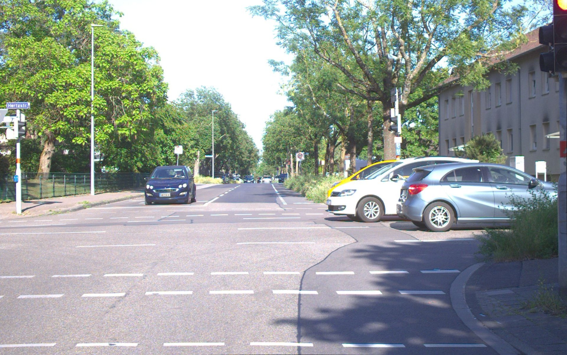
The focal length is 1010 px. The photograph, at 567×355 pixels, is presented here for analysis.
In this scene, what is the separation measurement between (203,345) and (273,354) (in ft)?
2.47

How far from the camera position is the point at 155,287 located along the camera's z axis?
12060 mm

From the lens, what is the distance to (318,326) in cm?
919

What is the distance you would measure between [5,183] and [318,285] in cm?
3254

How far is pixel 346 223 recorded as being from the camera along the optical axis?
24.1 metres

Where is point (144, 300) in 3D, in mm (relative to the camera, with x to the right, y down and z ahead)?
(-1502, 1372, 11071)

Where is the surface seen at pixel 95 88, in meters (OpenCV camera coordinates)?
(-9.53, -4.37, 51.81)

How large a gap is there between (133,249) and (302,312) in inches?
316

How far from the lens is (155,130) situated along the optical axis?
2272 inches

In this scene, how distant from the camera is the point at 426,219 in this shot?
20813mm

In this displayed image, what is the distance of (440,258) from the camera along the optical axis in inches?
608

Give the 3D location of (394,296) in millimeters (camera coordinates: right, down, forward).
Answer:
(1259, 1354, 11286)

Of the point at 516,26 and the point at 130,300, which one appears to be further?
the point at 516,26

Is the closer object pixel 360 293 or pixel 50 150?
pixel 360 293

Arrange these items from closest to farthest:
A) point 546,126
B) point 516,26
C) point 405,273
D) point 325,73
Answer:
point 405,273, point 516,26, point 546,126, point 325,73

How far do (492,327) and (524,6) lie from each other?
33.8m

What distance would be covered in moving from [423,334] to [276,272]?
475cm

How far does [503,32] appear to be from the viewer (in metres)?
37.7

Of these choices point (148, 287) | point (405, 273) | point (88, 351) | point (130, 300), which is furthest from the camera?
point (405, 273)

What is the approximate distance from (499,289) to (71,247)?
9.40 meters

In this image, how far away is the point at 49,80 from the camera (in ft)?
165

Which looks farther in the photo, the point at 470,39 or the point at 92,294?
the point at 470,39

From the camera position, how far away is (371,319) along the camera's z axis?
9.76m
